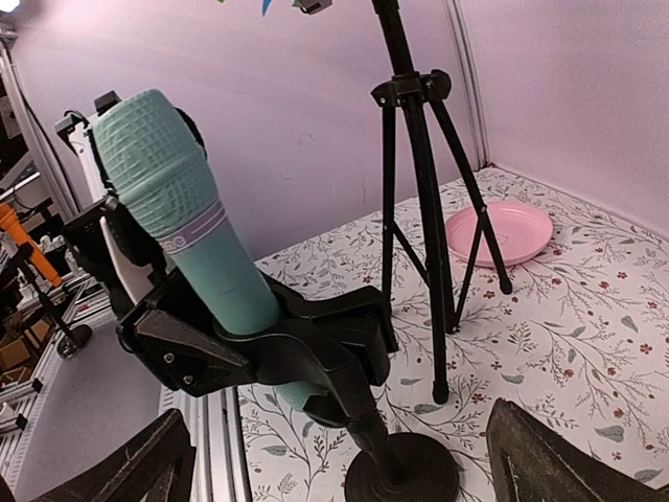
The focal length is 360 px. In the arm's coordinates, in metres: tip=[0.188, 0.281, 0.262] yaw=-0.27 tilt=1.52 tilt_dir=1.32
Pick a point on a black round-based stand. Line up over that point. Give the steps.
Black round-based stand: pixel (402, 476)
Where the gripper would land: below the image
Gap right in the image ~ -0.005 m
Gap up in the image ~ 0.088 m
Image right, in the arm's axes = (cos(yaw), sin(yaw)) = (cos(-0.27), sin(-0.27)) = (0.964, -0.267)
Image up, in the arm's axes = (-sin(yaw), cos(yaw)) = (0.267, 0.964)
Move = gap right * image right + gap up * image up = -0.005 * (0.964, -0.267) + 0.088 * (0.267, 0.964) = (0.019, 0.086) m
New position = tip + move = (0.188, 0.281) + (0.019, 0.086) = (0.207, 0.367) m
Length of the move = sqrt(0.019**2 + 0.086**2) = 0.088 m
Lined up before moving (within 0.02 m)? 0.088 >= 0.02, so no
